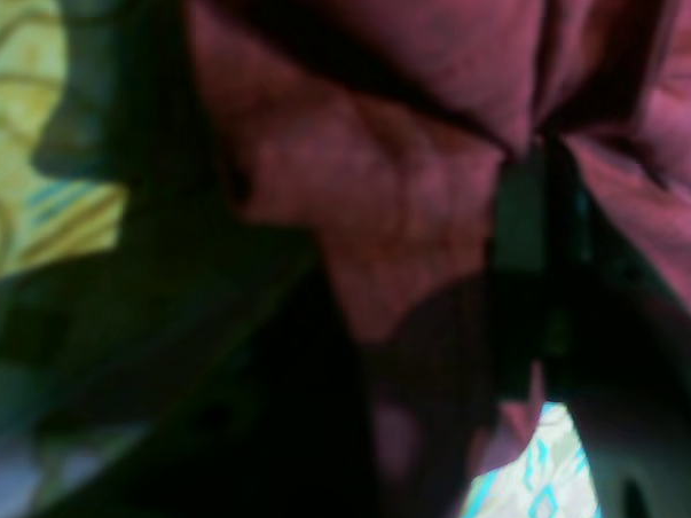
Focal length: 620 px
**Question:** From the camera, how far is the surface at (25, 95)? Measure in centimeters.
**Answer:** approximately 8.1 centimeters

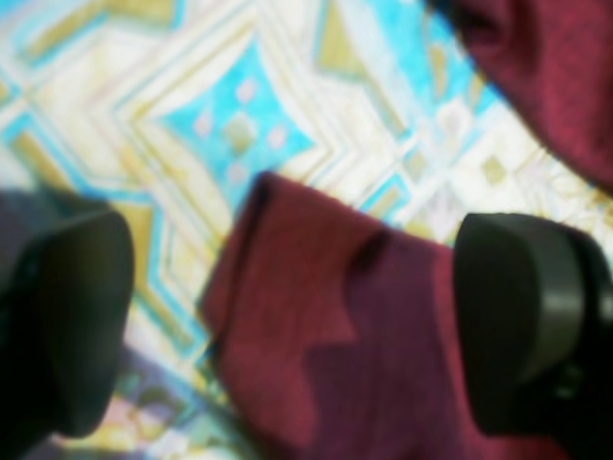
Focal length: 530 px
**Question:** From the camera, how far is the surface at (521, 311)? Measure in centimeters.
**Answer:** approximately 7.6 centimeters

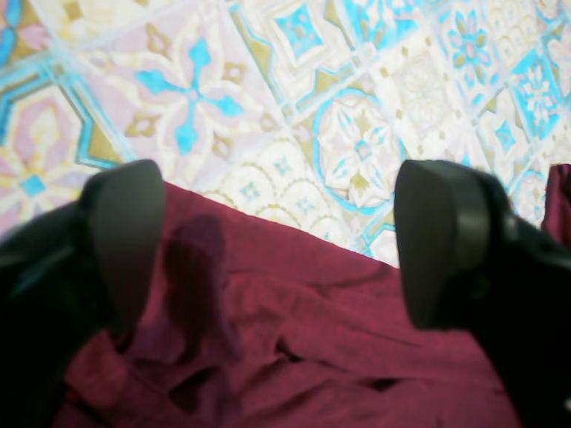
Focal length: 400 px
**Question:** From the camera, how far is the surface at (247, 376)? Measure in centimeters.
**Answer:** approximately 20.5 centimeters

